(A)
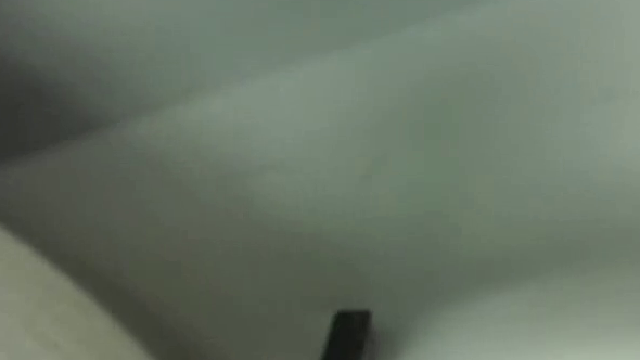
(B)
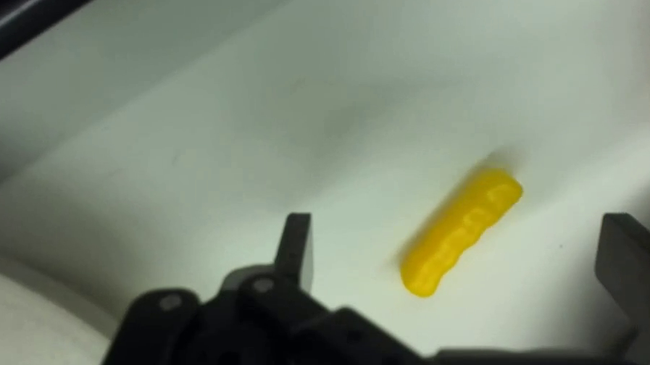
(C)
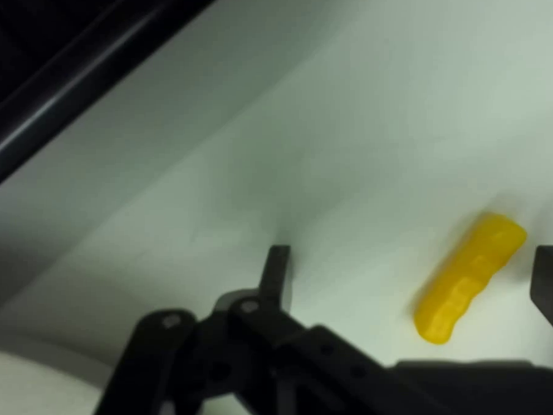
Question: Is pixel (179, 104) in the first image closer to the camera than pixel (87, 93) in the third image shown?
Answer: No.

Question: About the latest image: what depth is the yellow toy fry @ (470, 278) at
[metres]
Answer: 0.16 metres.

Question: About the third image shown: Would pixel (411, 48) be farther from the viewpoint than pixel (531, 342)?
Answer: No.

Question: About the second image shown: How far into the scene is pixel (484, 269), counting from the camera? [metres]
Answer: 0.20 metres.

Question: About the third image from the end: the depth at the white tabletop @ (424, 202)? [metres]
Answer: 0.16 metres.

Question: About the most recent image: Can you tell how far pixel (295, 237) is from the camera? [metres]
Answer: 0.16 metres.

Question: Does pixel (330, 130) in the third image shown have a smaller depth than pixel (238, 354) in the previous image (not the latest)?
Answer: No.

